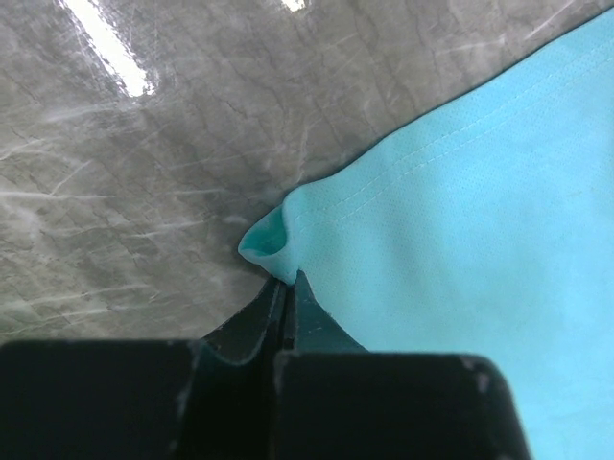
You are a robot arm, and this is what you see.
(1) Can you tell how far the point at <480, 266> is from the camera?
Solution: Roughly 17.0 centimeters.
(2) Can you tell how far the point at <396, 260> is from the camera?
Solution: Roughly 15.8 centimeters.
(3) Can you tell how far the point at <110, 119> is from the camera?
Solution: Roughly 11.2 centimeters.
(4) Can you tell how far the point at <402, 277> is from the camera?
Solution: Roughly 16.3 centimeters.
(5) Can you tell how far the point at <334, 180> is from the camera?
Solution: Roughly 13.6 centimeters.
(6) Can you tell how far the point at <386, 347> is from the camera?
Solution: Roughly 18.4 centimeters.
